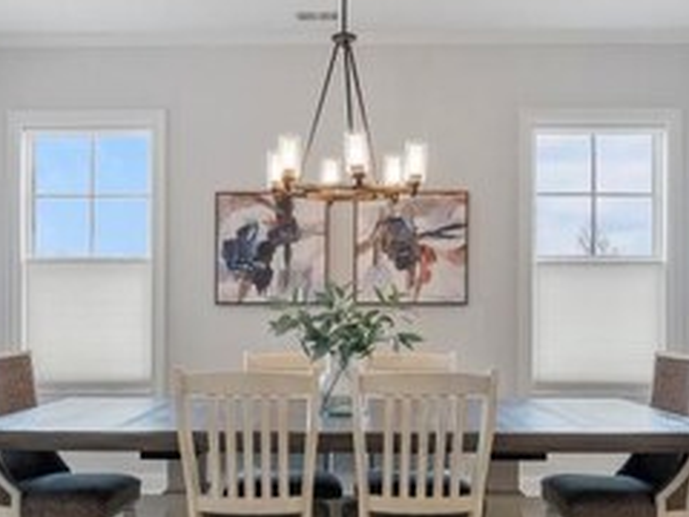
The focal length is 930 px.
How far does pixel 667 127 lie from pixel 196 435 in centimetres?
416

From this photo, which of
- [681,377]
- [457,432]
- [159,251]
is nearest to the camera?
[457,432]

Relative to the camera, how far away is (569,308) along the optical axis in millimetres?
5906

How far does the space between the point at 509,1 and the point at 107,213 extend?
278 cm

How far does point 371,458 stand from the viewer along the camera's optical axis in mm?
3627

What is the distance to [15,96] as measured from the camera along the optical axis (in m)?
6.04

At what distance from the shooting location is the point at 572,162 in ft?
19.9

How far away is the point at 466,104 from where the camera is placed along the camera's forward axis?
6.00m

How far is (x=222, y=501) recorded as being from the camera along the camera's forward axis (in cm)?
288

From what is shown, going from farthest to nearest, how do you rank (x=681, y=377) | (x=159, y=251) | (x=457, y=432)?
(x=159, y=251), (x=681, y=377), (x=457, y=432)

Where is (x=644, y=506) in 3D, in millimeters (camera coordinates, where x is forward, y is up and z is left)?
(3255, -882, -1059)

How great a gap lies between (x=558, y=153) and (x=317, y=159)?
1.54 m

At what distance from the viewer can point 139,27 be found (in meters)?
5.87

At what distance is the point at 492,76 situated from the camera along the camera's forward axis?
6.02 meters

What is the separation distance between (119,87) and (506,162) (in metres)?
2.51

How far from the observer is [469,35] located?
19.6 feet

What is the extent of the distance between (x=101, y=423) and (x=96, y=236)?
118 inches

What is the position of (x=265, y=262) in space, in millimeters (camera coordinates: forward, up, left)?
(5891, -37, 501)

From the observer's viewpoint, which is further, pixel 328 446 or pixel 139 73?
pixel 139 73

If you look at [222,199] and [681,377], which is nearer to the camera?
[681,377]

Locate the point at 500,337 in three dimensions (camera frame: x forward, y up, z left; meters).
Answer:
(5.89, -0.51, -0.99)

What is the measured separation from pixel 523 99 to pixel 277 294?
199cm
